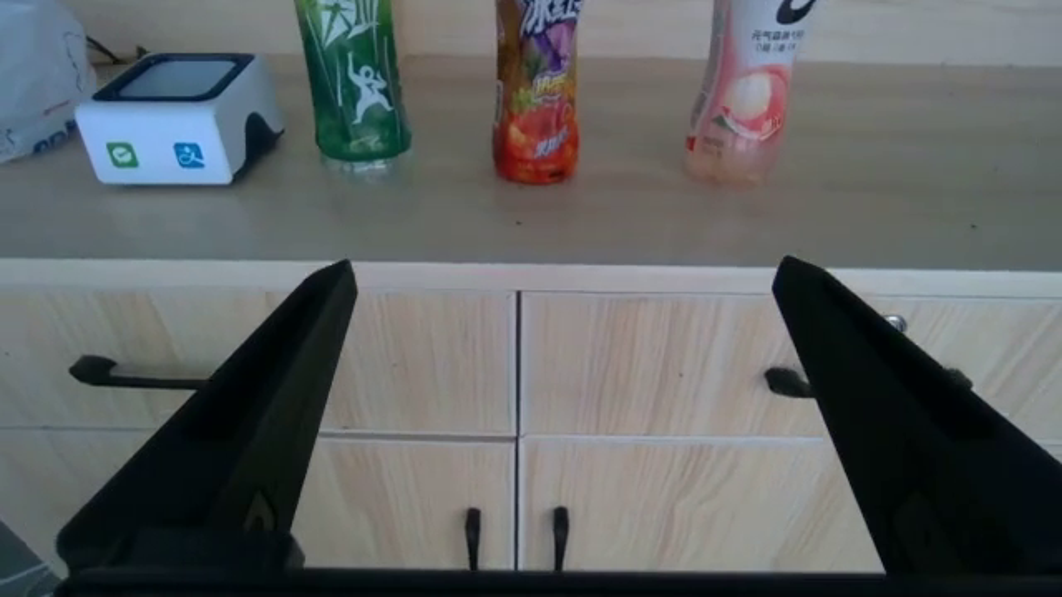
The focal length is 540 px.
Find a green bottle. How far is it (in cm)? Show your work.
Pixel: (344, 25)
Edges: (312, 89), (399, 76)
Span in the image = √((399 − 312)² + (89 − 76)²) = 88 px
Real span ≈ 5.0 cm
Depth = focal length × real span ÷ span in the image = 540 × 5.0 ÷ 88 = 30.7 cm
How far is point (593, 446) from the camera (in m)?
0.338
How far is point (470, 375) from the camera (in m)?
0.296
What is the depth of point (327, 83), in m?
0.302
